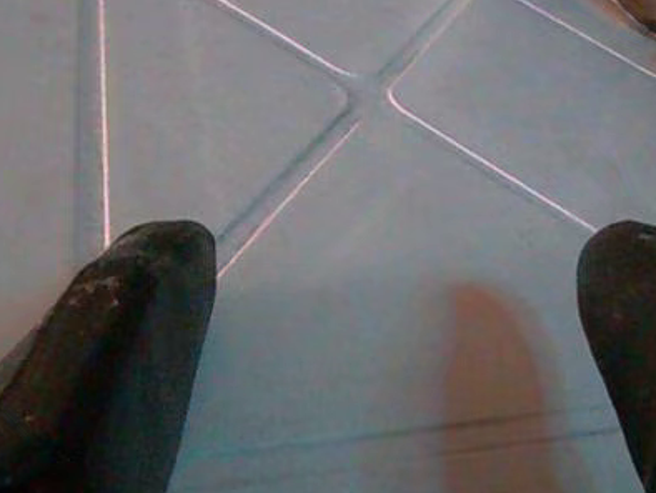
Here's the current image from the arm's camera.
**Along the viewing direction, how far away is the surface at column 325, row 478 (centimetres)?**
The surface at column 325, row 478 sits about 9.6 cm away.

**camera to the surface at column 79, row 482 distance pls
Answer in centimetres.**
Looks like 6.2 cm.

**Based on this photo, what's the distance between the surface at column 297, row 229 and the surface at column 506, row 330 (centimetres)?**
Roughly 4.4 cm in a straight line.

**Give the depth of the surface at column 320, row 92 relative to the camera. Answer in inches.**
6.6 in, roughly.

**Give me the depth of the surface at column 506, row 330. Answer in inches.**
I'd say 4.9 in.

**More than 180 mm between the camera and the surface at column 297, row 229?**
no

